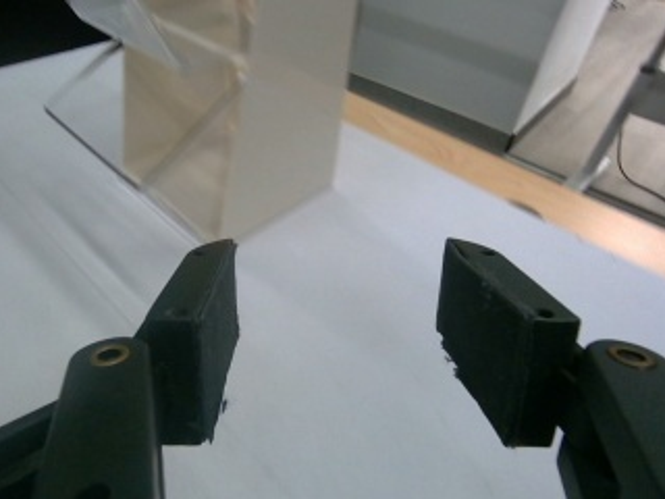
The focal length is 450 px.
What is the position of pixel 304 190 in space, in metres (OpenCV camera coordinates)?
(-0.023, -0.047, 0.359)

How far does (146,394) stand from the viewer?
0.059m

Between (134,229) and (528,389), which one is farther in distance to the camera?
(134,229)

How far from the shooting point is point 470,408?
0.255 metres

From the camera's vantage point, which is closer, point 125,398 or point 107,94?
point 125,398

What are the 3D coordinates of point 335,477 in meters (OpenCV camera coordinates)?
(0.001, 0.111, 0.220)

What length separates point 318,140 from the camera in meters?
0.339

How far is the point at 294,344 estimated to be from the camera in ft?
0.891

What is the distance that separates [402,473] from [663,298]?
0.241 metres

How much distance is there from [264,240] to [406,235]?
0.109m

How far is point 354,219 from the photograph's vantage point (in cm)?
36.3

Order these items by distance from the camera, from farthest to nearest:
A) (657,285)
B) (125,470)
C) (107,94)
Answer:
(107,94), (657,285), (125,470)

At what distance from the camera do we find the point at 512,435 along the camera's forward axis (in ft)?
0.259

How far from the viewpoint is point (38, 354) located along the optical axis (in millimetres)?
247

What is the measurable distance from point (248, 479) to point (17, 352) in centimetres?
15.4

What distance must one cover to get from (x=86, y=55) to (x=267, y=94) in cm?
40.6

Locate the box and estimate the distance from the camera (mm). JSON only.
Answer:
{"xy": [244, 115], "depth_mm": 268}

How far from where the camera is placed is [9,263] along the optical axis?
0.293 metres
